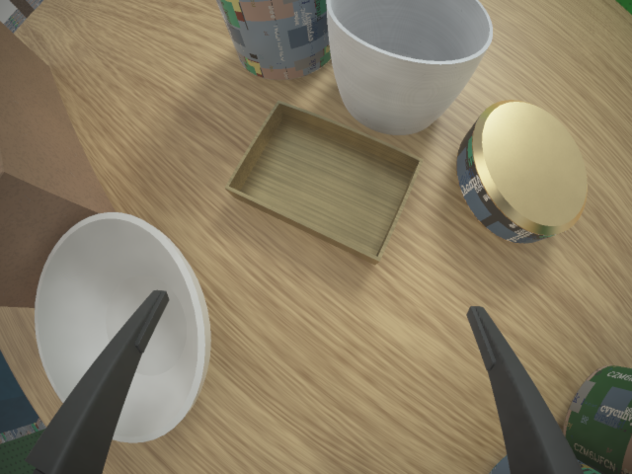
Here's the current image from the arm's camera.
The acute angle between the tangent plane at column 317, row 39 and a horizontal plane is 90 deg.
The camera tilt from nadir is 11 deg.
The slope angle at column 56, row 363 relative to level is 76 deg.
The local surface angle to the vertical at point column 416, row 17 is 4 deg.
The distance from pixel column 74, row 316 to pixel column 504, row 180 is 262 mm.
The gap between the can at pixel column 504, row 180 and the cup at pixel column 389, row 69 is 17 mm.
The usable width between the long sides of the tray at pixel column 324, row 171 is 58 mm.
